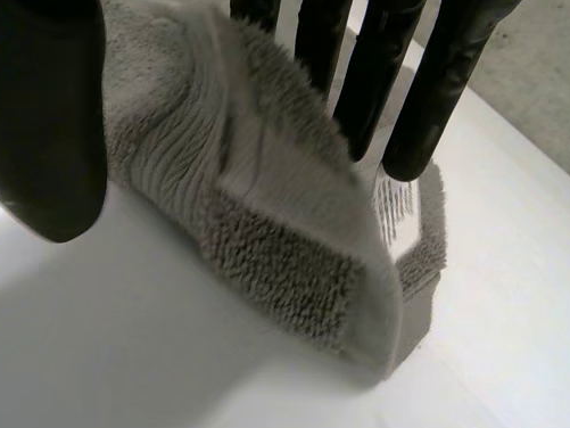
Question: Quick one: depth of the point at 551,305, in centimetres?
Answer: Its depth is about 40 centimetres.

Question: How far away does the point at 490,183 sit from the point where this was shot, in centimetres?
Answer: Approximately 48 centimetres.

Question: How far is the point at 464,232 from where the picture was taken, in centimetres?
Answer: Roughly 40 centimetres from the viewpoint.

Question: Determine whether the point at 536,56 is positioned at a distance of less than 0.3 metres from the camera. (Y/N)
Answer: N

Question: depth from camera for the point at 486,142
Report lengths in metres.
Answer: 0.54 metres or so.

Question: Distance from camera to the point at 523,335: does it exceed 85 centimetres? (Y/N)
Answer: N

